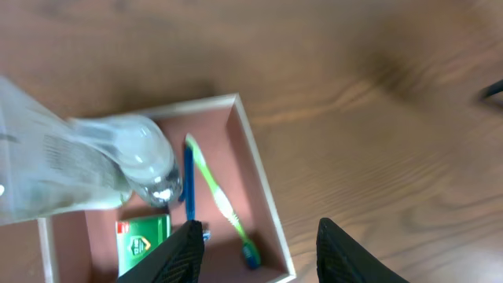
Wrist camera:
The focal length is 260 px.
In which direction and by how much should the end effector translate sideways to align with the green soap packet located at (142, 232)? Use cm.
left by 12 cm
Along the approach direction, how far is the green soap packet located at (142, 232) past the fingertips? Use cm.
approximately 13 cm
